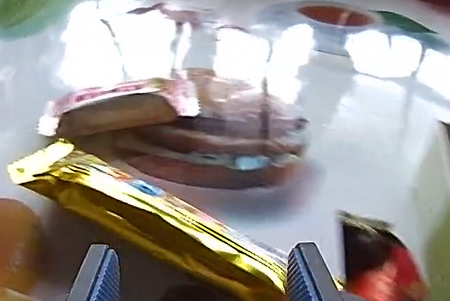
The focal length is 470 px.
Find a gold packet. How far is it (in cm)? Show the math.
Position in the image: (177, 233)
Edge pixels: (155, 257), (187, 203)
Span in pixels = √((187 − 155)² + (257 − 203)²) = 63 px
True span ≈ 2.2 cm
Distance from the camera = focal length × true span ÷ span in pixels = 470 × 2.2 ÷ 63 = 16.4 cm
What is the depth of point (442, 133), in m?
0.167
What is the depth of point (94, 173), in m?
0.178
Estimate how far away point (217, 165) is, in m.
0.210
